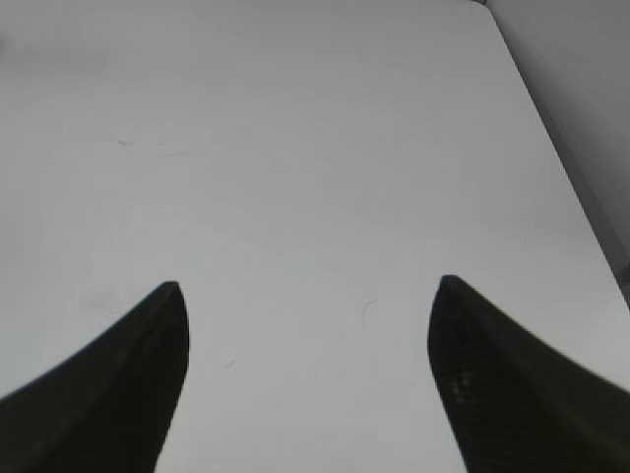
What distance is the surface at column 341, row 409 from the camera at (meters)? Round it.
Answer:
0.31
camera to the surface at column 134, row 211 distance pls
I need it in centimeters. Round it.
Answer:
39
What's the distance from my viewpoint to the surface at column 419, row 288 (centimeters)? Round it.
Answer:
36
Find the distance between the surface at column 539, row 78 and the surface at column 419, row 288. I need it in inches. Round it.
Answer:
14
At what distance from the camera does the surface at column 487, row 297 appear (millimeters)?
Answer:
364
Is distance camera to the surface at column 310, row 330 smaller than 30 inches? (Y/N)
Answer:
Y
